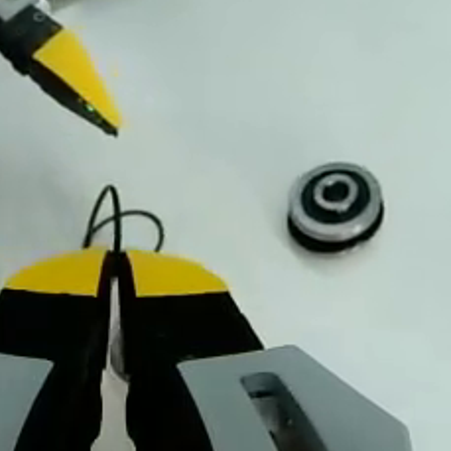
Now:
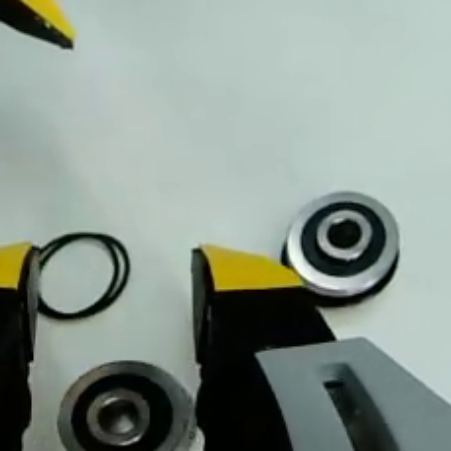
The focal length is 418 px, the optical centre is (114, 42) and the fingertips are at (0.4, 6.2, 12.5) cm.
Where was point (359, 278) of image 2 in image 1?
[349, 224]
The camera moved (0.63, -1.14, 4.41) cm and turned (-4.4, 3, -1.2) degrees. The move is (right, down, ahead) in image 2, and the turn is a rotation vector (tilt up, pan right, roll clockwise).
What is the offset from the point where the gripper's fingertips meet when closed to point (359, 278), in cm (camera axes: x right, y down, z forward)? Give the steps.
Match in image 1: (349, 224)
Lens distortion: too large to triangulate
Depth by eye ≈ 9.9 cm
Right of the camera ≈ 7.7 cm
Down from the camera ≈ 7.4 cm
From the fingertips = (right, down, depth) − fingertips = (7.7, 7.4, 9.9) − (0.4, 6.2, 12.5) = (7.3, 1.2, -2.6) cm
Between the fingers? no
